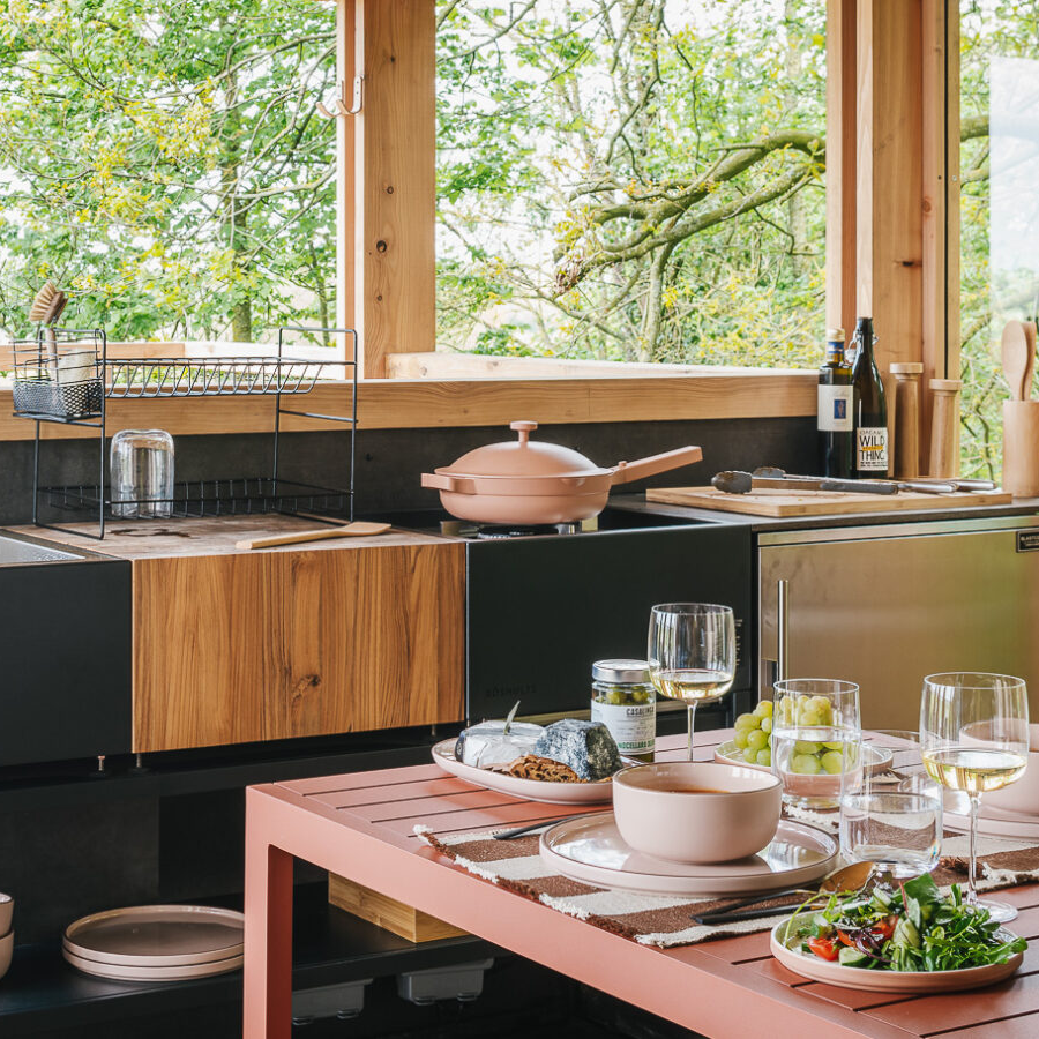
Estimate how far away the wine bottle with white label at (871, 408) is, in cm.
367.8
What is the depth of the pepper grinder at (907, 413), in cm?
376.2
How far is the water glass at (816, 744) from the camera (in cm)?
151.9
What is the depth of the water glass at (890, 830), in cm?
134.8
